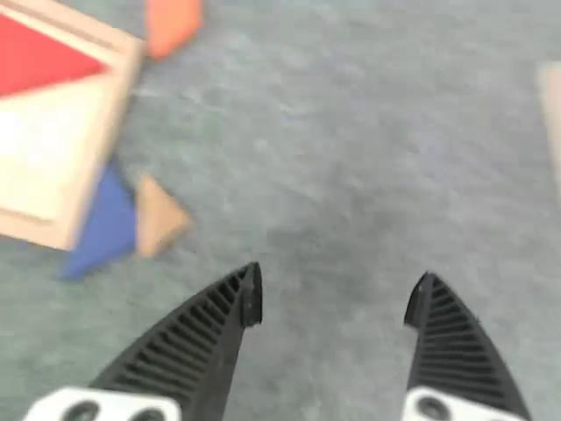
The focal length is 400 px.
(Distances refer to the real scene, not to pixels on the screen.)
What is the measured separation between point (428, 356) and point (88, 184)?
18.2cm

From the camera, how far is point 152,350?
9.2cm

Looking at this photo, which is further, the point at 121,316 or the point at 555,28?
the point at 555,28

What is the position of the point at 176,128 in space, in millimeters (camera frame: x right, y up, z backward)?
(-57, 45, -229)

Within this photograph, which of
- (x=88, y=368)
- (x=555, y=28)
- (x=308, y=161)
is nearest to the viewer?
(x=88, y=368)

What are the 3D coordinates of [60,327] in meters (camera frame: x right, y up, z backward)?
(-0.109, -0.061, -0.202)

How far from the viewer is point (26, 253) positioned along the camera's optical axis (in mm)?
201

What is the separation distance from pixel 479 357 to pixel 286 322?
0.157 m

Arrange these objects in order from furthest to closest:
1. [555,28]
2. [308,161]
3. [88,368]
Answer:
[555,28] → [308,161] → [88,368]

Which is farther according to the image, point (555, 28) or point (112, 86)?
point (555, 28)

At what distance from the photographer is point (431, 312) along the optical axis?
10.6 centimetres

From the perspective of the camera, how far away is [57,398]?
7.2 cm

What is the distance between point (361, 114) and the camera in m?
0.265

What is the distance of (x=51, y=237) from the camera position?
20.0 cm

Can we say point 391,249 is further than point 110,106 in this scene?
Yes

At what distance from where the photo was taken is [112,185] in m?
0.210

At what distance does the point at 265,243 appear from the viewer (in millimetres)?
238

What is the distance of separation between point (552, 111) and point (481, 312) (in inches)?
6.74

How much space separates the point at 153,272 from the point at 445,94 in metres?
0.231

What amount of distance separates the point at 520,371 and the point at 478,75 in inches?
8.46

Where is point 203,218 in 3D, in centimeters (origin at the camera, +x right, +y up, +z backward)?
(-4.1, -0.7, -22.8)

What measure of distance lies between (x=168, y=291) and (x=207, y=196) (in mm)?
57

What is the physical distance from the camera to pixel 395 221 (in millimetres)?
265
